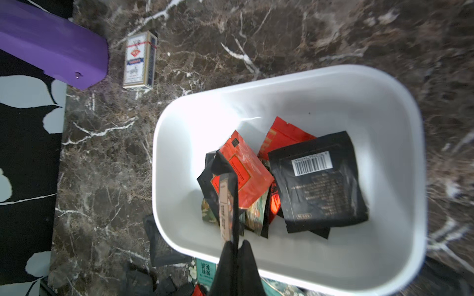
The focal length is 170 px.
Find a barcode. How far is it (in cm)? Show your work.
Location: (312, 163)
Edge pixels: (293, 168), (330, 159)
Span in the image = √((330 - 293)² + (168 - 159)²) = 38 px
True span ≈ 3.6 cm
Distance = focal length · true span / span in the image = 170 · 3.6 / 38 = 16.1 cm
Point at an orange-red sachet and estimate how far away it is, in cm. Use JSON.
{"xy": [243, 171], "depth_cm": 19.7}
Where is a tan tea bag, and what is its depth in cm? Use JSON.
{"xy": [225, 205], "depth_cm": 9.7}
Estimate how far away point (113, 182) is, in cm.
33.8
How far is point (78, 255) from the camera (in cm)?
38.1
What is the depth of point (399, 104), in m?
0.113
